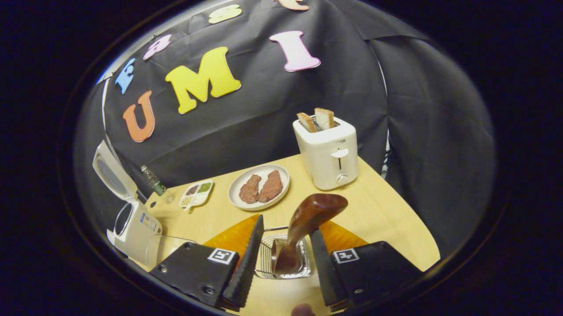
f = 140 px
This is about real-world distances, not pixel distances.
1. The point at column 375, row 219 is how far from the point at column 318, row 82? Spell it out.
sixty-four centimetres
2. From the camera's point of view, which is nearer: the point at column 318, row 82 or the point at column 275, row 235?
the point at column 275, row 235
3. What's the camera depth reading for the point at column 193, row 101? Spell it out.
fifty-two centimetres
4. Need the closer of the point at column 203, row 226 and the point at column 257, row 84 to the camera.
the point at column 203, row 226
